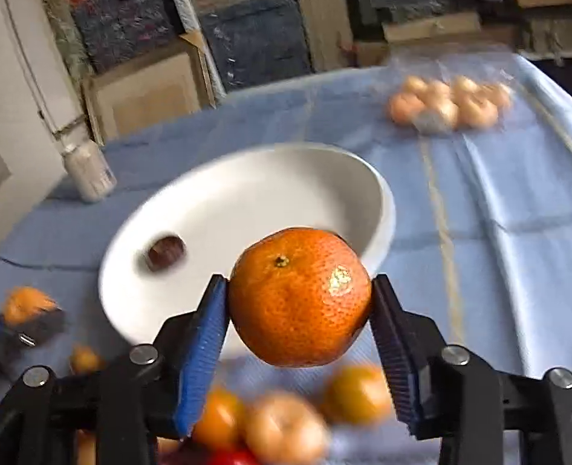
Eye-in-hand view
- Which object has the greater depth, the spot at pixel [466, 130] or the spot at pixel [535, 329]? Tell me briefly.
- The more distant is the spot at pixel [466, 130].
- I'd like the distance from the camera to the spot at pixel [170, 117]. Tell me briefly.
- It's 140.5 cm away.
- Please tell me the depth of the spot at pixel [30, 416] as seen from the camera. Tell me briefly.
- Approximately 5.6 cm.
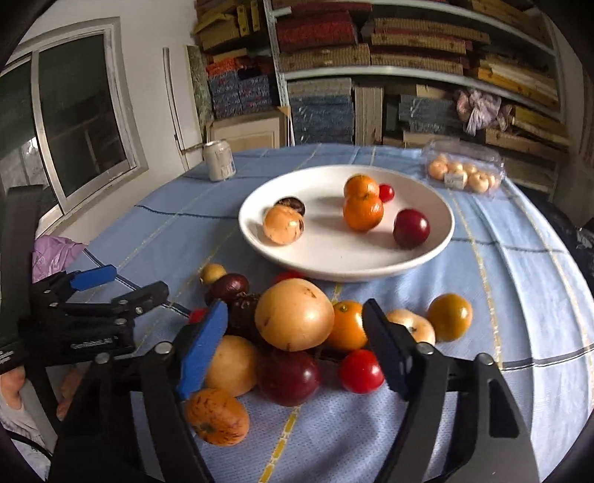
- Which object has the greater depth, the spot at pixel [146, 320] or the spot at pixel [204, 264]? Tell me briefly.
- The more distant is the spot at pixel [204, 264].
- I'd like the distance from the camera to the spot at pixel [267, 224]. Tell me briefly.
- It's 23.4 cm away.
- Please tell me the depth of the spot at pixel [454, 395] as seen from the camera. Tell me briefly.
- Approximately 10.3 cm.
